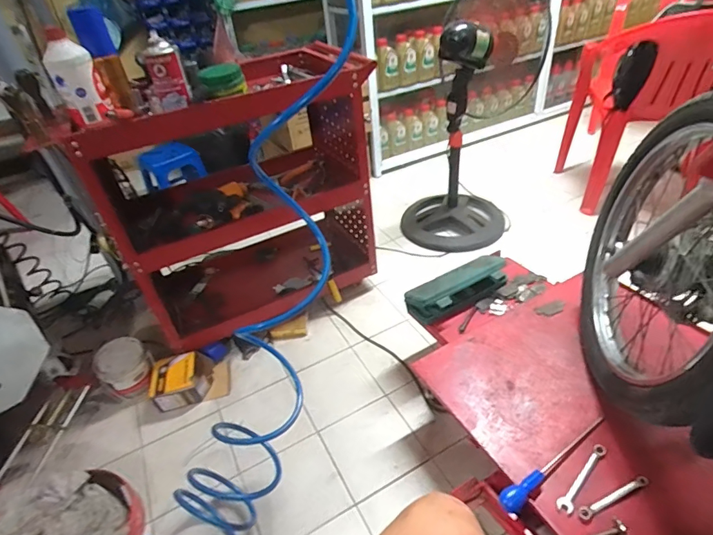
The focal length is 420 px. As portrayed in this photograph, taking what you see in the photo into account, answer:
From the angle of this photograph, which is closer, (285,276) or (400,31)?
(285,276)

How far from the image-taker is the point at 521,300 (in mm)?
1081

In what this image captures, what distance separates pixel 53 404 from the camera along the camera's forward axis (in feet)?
3.294

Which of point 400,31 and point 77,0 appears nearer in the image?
point 400,31

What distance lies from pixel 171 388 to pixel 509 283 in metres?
0.931

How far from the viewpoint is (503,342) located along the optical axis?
98.6cm

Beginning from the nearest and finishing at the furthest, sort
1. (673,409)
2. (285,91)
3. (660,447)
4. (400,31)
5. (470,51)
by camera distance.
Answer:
(673,409)
(660,447)
(285,91)
(470,51)
(400,31)

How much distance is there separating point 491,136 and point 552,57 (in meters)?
0.466

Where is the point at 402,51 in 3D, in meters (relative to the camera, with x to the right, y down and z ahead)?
(0.185, -0.867, 1.697)

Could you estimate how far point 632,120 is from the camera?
1.371m

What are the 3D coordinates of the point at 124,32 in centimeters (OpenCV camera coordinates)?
(-106.5, -107.6, 194.0)

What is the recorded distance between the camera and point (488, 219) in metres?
1.605

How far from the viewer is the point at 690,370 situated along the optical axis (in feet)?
1.970

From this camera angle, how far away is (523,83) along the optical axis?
6.933 ft

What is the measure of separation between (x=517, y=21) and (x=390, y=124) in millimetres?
696

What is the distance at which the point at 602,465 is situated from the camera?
746 mm

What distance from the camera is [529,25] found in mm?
1874

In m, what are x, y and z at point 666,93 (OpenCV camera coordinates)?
(0.929, -0.522, 1.267)

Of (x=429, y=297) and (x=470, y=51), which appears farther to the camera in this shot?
(x=470, y=51)

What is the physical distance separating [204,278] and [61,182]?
1.681 ft

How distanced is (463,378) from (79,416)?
3.094ft

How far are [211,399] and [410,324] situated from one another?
60.3 centimetres

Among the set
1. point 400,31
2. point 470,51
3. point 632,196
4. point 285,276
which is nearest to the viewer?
point 632,196
